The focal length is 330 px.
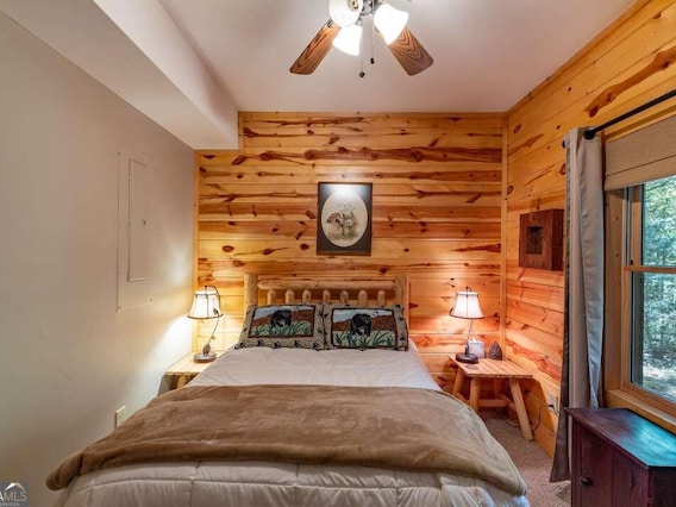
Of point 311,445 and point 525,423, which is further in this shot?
point 525,423

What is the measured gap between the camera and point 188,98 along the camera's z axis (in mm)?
2054

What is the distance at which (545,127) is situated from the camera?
248 cm

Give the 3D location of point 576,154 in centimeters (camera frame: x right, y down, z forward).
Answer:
(134, -56, 189)

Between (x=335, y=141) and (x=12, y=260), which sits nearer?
(x=12, y=260)

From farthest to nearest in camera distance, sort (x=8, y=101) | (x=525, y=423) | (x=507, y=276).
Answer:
1. (x=507, y=276)
2. (x=525, y=423)
3. (x=8, y=101)

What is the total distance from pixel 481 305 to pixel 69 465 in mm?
2968

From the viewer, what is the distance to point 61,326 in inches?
64.8

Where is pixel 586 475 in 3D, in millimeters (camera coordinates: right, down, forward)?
(1165, 1043, 1581)

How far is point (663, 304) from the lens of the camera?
64.5 inches

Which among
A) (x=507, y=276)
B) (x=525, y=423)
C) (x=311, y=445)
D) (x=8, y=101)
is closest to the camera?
(x=311, y=445)

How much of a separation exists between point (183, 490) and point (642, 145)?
2373 millimetres

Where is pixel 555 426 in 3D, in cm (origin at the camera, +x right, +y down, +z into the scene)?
(150, 120, 233)

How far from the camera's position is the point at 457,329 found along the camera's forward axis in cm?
308

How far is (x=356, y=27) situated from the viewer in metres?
1.54

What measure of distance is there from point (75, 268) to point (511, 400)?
10.7 feet

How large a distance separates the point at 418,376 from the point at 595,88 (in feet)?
6.56

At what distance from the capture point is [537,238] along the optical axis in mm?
2515

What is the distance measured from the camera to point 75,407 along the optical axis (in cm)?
173

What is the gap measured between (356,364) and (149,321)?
1.53m

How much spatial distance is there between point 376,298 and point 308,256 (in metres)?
0.74

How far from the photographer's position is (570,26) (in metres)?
1.90

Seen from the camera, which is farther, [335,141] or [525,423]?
[335,141]
